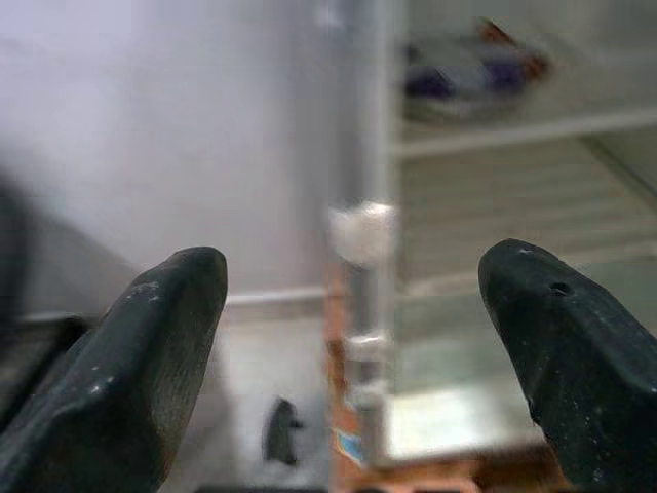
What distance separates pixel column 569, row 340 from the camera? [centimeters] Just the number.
6.7
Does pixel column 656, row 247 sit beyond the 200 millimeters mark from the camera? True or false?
true
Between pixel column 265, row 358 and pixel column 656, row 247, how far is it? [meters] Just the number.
0.707
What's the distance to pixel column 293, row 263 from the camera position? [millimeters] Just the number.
862
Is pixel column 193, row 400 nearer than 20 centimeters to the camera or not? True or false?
true
